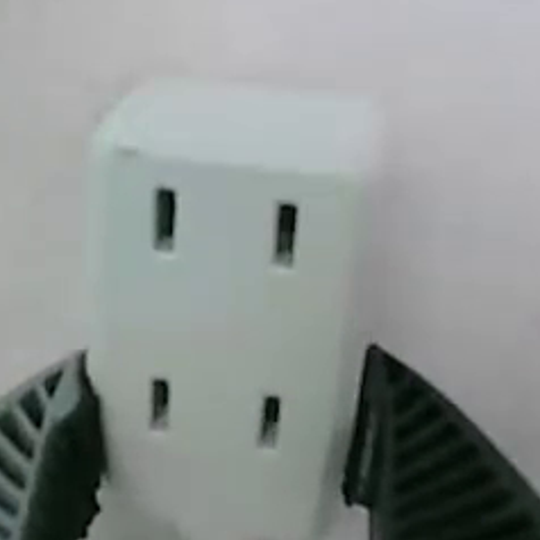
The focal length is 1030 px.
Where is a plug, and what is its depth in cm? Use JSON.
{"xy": [228, 191], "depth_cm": 10.5}
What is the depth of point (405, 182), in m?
0.12
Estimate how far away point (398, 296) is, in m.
0.13
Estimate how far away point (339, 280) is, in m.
0.11
